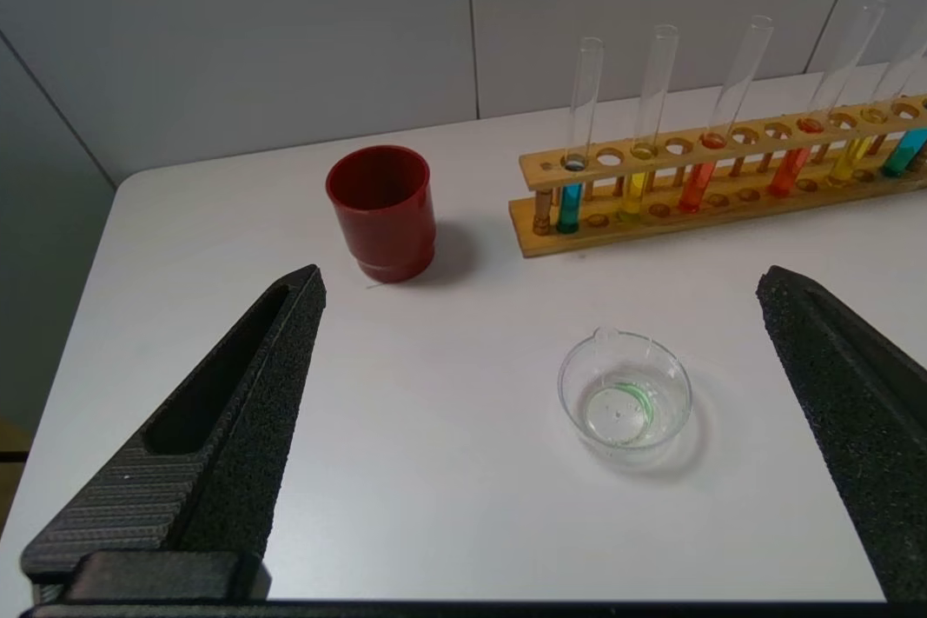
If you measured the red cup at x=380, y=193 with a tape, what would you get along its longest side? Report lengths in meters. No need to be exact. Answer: Roughly 0.11m
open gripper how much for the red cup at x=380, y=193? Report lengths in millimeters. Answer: Roughly 74mm
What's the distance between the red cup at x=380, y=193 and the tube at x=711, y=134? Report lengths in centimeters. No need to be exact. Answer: Roughly 28cm
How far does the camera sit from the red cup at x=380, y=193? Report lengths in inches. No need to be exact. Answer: Roughly 19in
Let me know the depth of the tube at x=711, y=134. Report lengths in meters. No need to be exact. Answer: Roughly 0.45m
